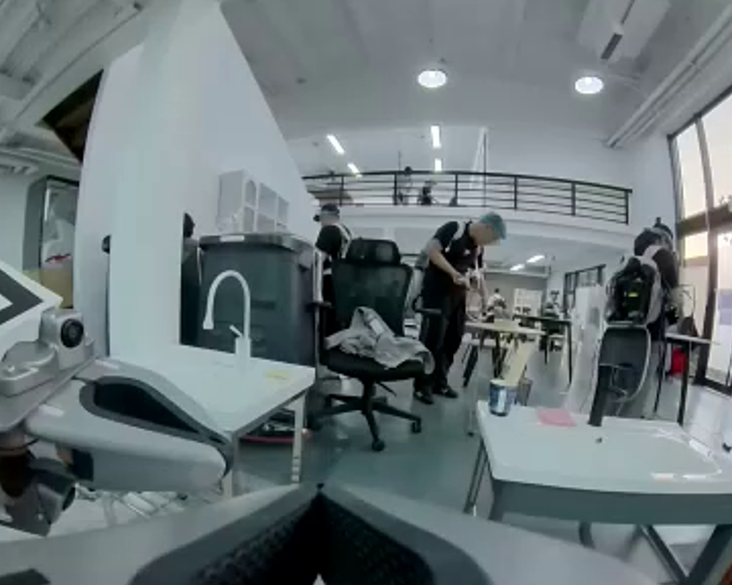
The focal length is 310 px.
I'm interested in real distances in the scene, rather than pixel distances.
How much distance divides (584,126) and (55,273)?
8.833 m

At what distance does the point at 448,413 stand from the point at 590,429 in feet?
4.667

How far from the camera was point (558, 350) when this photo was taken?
15.702ft

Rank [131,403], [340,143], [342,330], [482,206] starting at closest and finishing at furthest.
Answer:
[131,403]
[342,330]
[482,206]
[340,143]

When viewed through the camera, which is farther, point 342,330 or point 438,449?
point 342,330

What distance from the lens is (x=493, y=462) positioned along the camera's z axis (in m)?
0.542

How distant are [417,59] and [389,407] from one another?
6575mm

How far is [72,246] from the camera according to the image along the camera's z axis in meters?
2.044

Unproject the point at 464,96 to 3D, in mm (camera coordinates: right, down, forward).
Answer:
(2125, -4165, 6035)

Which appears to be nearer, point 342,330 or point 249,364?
point 249,364

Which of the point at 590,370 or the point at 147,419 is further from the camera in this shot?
the point at 590,370

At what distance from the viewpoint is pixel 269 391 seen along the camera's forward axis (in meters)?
0.833

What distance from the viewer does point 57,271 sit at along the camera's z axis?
5.438 feet

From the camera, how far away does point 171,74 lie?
115.8 centimetres

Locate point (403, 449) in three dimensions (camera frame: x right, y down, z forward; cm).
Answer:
(21.4, 82.4, 148.9)

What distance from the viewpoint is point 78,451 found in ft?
0.327

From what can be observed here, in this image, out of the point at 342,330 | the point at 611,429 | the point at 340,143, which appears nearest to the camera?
the point at 611,429

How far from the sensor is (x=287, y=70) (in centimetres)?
589.0

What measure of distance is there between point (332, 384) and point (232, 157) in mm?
2533

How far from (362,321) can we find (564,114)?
7.042 metres

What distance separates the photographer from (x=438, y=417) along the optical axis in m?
1.973

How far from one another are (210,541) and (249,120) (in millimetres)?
3890

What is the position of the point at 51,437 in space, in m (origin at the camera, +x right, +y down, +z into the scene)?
(-0.148, 0.064, 0.091)
